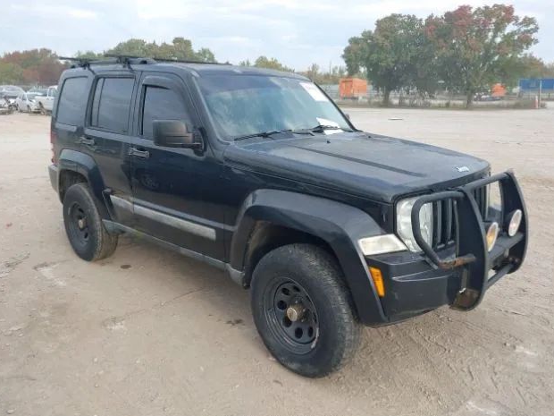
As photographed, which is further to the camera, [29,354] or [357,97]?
[357,97]

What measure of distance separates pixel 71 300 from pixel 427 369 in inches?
117

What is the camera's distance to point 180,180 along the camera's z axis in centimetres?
396

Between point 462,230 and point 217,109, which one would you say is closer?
point 462,230

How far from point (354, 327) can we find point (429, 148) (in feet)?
5.48

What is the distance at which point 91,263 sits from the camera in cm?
531

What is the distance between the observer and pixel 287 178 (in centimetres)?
323

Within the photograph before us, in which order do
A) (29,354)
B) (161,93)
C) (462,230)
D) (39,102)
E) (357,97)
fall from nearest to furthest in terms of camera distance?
1. (462,230)
2. (29,354)
3. (161,93)
4. (39,102)
5. (357,97)

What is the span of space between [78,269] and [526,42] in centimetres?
4382

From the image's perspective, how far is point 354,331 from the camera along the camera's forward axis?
3.00 meters

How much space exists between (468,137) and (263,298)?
1452 cm

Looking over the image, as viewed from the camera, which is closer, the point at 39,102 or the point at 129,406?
the point at 129,406

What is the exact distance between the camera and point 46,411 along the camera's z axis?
117 inches

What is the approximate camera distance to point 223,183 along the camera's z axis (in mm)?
3645

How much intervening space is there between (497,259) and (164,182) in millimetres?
2515

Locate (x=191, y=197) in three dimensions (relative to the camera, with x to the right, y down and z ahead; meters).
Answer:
(-0.65, -0.08, 3.91)

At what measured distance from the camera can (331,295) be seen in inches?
117

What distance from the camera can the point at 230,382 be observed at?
3235mm

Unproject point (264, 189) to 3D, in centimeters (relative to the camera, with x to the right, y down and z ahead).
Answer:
(-8, -12, 337)

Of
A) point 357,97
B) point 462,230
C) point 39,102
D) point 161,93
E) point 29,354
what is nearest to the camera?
point 462,230

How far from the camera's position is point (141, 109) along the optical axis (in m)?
4.39

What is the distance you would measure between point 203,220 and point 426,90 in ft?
153

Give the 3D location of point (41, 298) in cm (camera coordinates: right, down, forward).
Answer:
(-204, 78, 448)
